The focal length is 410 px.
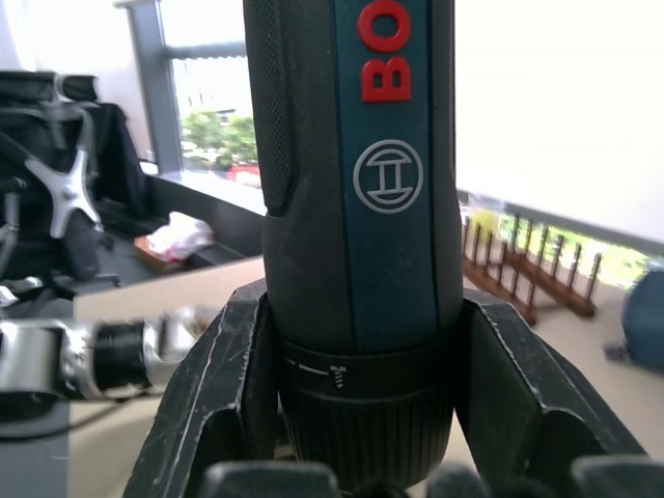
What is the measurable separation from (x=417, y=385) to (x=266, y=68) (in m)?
0.06

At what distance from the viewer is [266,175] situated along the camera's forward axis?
6.9 centimetres

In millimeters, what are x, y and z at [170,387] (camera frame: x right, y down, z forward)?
(-26, 23, 62)

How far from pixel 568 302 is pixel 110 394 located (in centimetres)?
56.9

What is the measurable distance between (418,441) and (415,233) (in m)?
0.04

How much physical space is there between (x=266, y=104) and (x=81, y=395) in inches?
12.30

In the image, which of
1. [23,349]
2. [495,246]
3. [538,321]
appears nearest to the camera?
[23,349]

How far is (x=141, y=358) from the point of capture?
0.971ft

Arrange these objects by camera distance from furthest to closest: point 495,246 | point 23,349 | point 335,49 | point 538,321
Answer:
point 495,246
point 538,321
point 23,349
point 335,49

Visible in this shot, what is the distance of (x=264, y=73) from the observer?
0.07m

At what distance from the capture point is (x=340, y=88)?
61 millimetres

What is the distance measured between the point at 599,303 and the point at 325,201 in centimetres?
65.8

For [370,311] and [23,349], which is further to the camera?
[23,349]

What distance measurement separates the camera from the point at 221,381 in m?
0.06

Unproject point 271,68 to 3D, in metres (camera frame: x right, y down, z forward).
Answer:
(-0.011, -0.028, 0.064)

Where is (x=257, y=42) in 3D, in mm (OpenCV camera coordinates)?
(-13, -32, 64)

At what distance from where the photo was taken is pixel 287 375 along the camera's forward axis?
78 mm

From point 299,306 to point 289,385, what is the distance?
19mm

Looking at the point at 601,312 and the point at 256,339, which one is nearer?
the point at 256,339

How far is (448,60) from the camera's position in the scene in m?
0.07

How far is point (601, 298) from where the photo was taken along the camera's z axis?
23.65 inches

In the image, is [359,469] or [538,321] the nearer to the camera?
[359,469]

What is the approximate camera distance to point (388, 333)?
0.229ft
